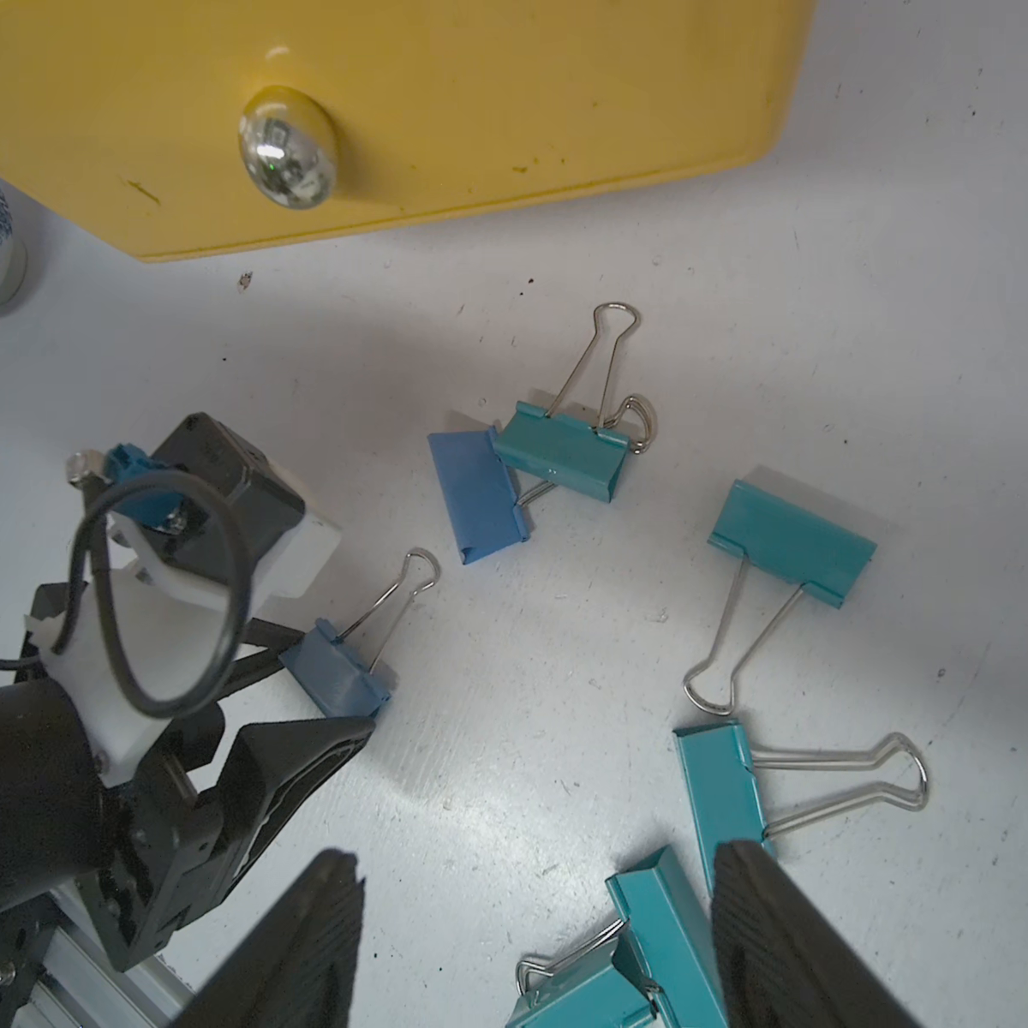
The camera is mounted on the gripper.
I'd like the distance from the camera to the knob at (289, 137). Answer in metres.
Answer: 0.13
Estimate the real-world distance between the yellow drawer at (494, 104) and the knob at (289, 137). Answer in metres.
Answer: 0.05
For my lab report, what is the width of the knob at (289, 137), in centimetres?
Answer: 2
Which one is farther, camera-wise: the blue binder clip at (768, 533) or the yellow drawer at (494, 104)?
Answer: blue binder clip
